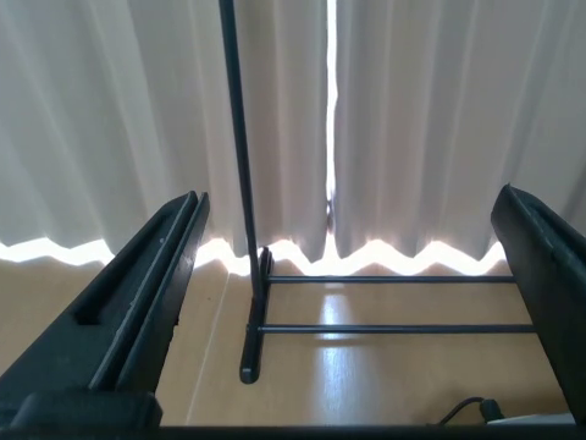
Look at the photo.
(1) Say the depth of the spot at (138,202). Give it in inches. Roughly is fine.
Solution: 45 in.
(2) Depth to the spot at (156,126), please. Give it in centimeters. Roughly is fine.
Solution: 95 cm or so.
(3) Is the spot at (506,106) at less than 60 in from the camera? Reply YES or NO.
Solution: YES
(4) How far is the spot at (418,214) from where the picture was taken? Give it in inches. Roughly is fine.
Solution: I'd say 41 in.
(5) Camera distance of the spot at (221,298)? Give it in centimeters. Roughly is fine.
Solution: 106 cm or so.
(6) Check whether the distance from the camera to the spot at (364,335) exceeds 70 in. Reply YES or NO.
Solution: NO
